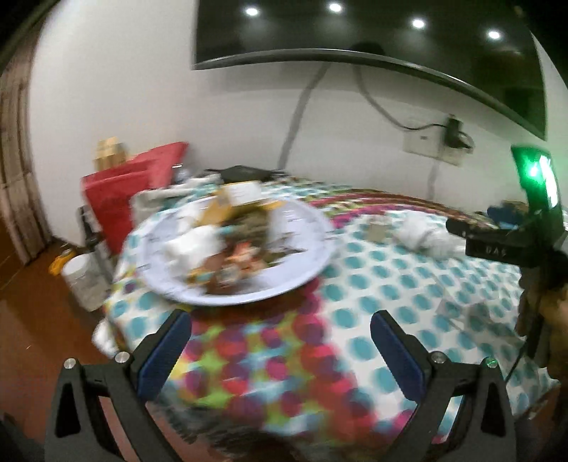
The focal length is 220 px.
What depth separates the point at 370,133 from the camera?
44.1 cm

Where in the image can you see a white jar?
(83, 280)

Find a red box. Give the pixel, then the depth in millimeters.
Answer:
[120,192], 343 millimeters

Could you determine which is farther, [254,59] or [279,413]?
[254,59]

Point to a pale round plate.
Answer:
(305,273)

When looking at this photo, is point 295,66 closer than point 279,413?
No

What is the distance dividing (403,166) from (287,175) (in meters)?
0.30

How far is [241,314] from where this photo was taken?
0.630 ft

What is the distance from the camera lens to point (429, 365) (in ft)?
0.18

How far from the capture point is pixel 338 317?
19.0 cm

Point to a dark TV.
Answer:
(355, 32)

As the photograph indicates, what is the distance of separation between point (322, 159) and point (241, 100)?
26.2 centimetres

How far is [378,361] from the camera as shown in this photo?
0.15 metres

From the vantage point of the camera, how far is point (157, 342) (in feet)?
0.24

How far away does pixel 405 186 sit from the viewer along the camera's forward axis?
48.2 centimetres

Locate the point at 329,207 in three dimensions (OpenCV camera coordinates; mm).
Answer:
(94, -72, 402)

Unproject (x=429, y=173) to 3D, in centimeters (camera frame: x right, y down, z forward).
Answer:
(38.3, -18.4, 44.4)

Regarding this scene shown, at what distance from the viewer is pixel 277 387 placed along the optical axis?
0.439 feet

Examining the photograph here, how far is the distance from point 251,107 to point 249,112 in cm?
1.4

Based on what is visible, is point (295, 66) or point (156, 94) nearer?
point (295, 66)

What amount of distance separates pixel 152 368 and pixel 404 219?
1.124 feet
